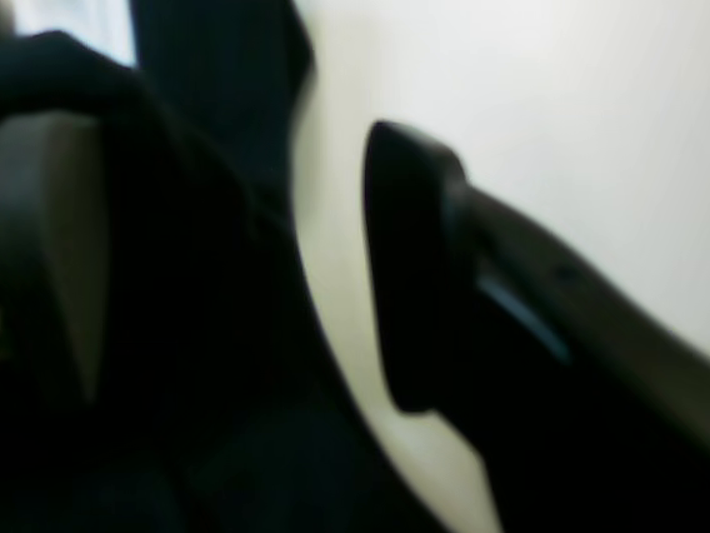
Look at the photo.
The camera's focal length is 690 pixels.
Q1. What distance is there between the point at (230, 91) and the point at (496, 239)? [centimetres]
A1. 10.0 cm

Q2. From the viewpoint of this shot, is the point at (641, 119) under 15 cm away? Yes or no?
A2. No

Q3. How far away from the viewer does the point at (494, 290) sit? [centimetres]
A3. 8.3 cm

